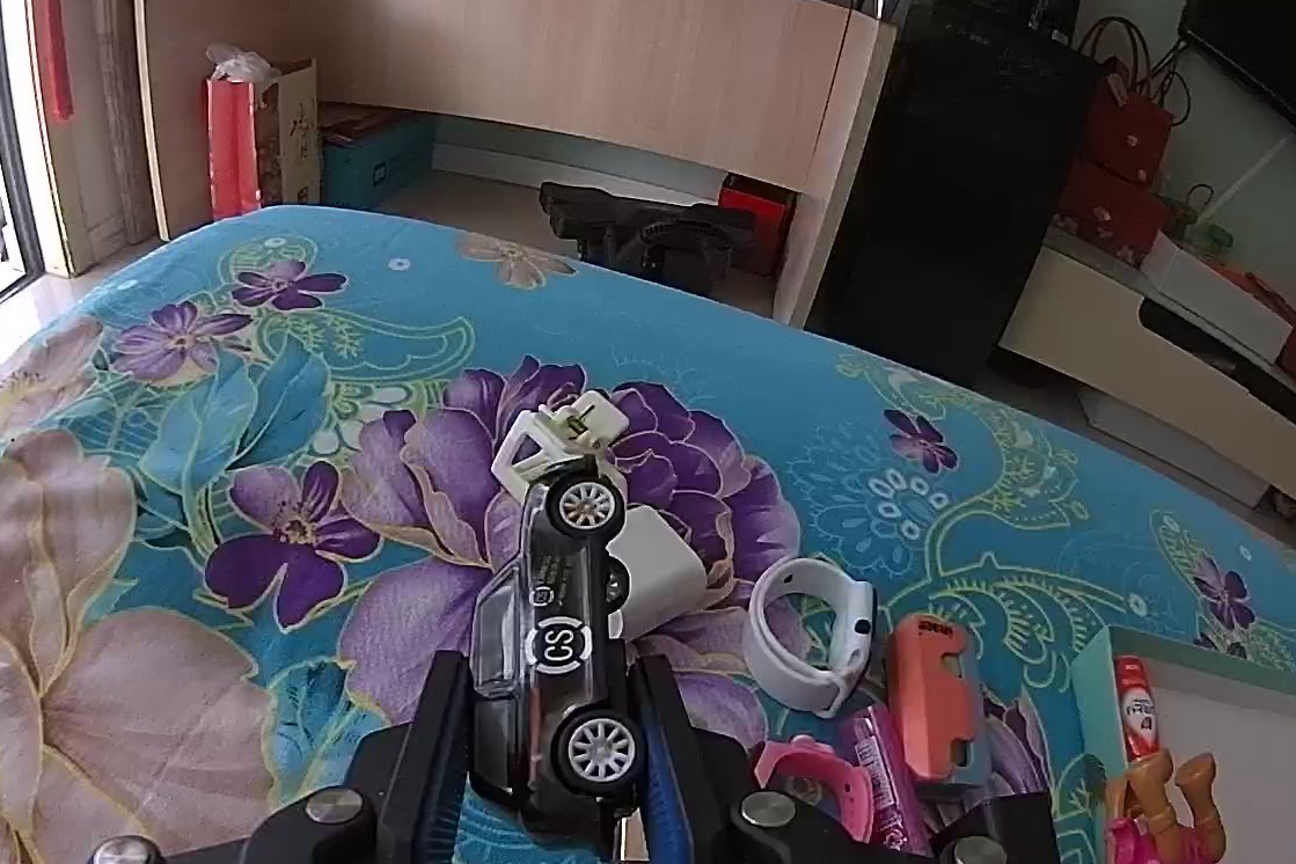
[request] Rebuilding this photo as paper cutout layers, should the white watch be placed in front of the black toy car?
a) no
b) yes
[reply] a
[request] To slide the black toy car away from the white watch, which way do I push it, right or left, from the camera's view?
a) right
b) left
[reply] b
[request] Suppose a lens blur is added that grows stronger with distance from the camera. Which of the white watch or the black toy car would be less blurred?
a) the black toy car
b) the white watch
[reply] a
[request] With the camera looking straight north, which compass direction, east or west, leads from the black toy car toward the white watch?
a) west
b) east
[reply] b
